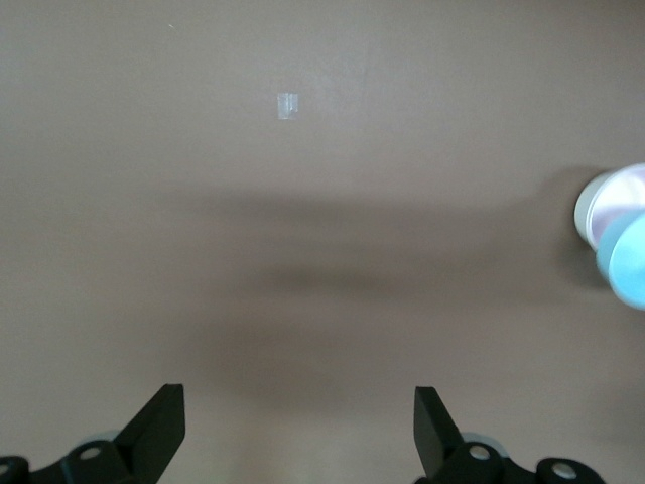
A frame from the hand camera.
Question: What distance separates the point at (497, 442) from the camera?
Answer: 61.3 centimeters

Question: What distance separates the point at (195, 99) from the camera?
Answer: 47.2 centimeters

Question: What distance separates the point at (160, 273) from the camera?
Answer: 53.5 centimeters

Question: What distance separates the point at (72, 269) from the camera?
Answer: 53.3 centimeters

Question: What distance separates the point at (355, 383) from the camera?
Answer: 57.9 centimeters

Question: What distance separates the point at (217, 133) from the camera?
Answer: 48.4 centimeters

